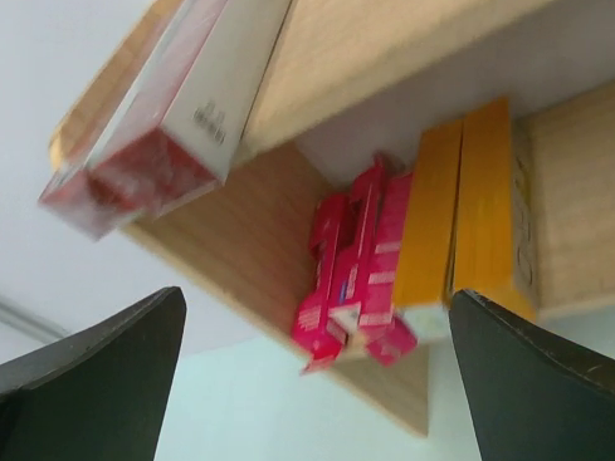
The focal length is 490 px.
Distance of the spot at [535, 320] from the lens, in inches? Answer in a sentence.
From the lens, the spot at [535, 320] is about 12.6 in away.
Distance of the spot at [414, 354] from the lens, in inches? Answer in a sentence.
From the lens, the spot at [414, 354] is about 22.8 in away.
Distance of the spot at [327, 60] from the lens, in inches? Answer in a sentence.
From the lens, the spot at [327, 60] is about 9.3 in away.
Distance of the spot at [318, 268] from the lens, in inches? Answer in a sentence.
From the lens, the spot at [318, 268] is about 17.8 in away.
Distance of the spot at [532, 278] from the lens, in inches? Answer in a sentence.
From the lens, the spot at [532, 278] is about 12.7 in away.
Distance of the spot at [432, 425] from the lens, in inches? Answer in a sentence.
From the lens, the spot at [432, 425] is about 21.7 in away.
